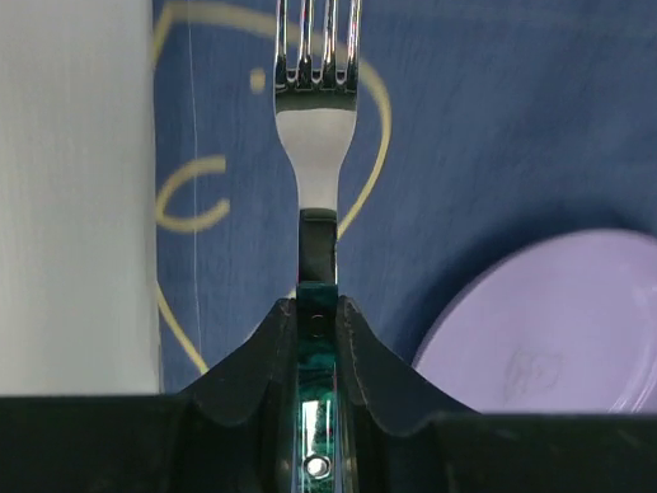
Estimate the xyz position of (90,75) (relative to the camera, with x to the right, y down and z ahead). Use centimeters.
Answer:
(-9.7, -7.0, 19.9)

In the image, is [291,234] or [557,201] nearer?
[291,234]

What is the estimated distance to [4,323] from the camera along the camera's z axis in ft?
0.737

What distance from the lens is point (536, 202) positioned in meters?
0.272

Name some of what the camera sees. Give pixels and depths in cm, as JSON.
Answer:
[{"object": "fork", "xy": [318, 131], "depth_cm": 13.2}]

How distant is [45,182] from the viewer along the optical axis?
0.208m

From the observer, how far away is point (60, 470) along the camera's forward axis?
31 millimetres

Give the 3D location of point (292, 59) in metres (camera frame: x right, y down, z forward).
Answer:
(-0.010, -0.051, 0.135)

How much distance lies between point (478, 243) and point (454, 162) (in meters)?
0.049

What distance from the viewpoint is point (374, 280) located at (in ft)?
0.861

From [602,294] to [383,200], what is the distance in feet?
0.522

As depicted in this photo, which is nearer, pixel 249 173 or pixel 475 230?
pixel 249 173

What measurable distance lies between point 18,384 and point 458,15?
10.72 inches

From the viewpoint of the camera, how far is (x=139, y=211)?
22.2 cm

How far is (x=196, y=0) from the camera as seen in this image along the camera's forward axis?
7.82 inches

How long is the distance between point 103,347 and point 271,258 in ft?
0.307

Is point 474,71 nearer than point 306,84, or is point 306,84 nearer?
point 306,84

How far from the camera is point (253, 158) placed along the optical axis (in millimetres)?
224
